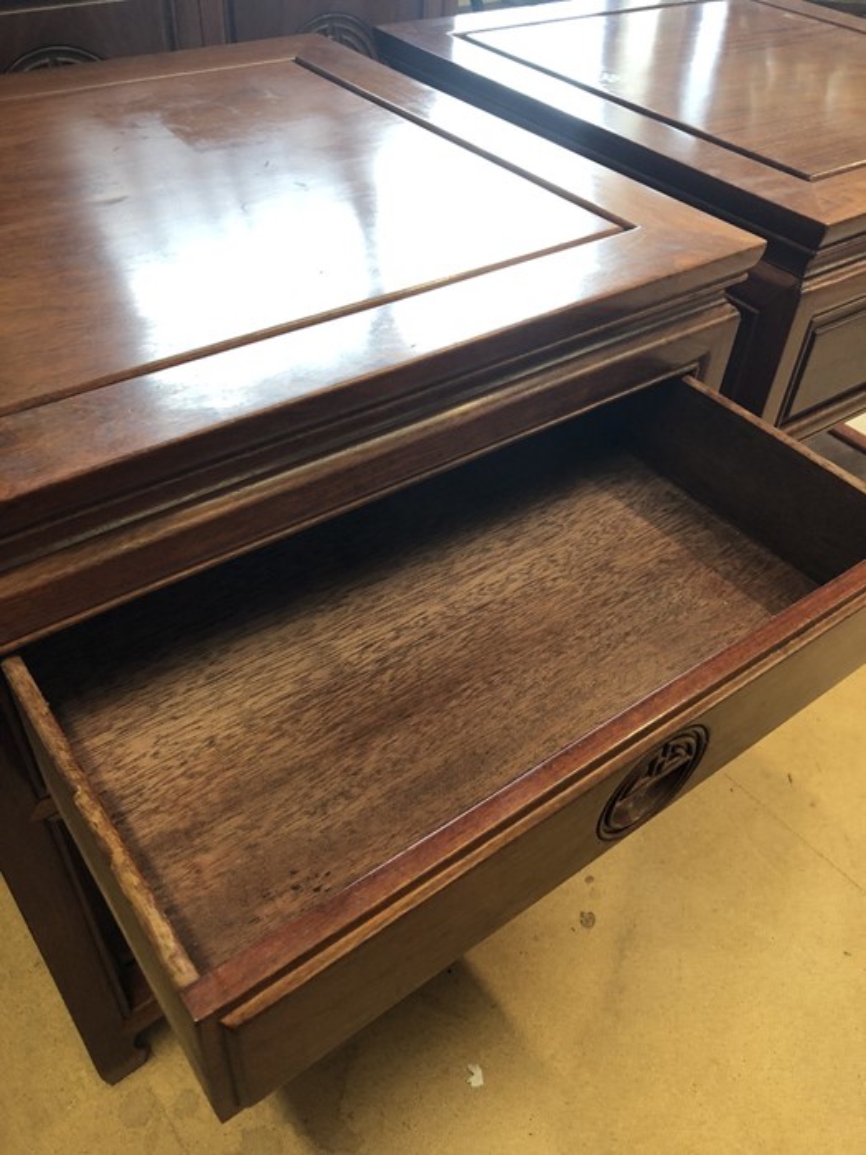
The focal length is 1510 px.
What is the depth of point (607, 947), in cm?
110.0
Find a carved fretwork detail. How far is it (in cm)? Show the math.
Pixel: (51, 58)
Edge pixels: (7, 68), (98, 56)
Size in the image = sqrt((98 - 7)^2 + (68 - 56)^2) = 92 px
Real size: about 6.3 cm
Distance from the camera = focal length * real size / size in the image = 1510 * 6.3 / 92 = 103.4 cm
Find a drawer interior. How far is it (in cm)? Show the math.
Pixel: (428, 654)
Edge pixels: (104, 806), (817, 469)
Size in the image = sqrt((817 - 104)^2 + (806 - 469)^2) = 789 px
Real size: about 45.3 cm
Distance from the camera = focal length * real size / size in the image = 1510 * 45.3 / 789 = 86.7 cm
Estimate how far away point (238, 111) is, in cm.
99.0
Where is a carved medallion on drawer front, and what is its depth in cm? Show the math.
Pixel: (654, 782)
Edge pixels: (599, 837), (705, 728)
Size in the image = sqrt((705 - 599)^2 + (837 - 728)^2) = 152 px
Real size: about 7.8 cm
Distance from the camera = focal length * real size / size in the image = 1510 * 7.8 / 152 = 77.5 cm
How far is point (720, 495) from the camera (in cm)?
95.2
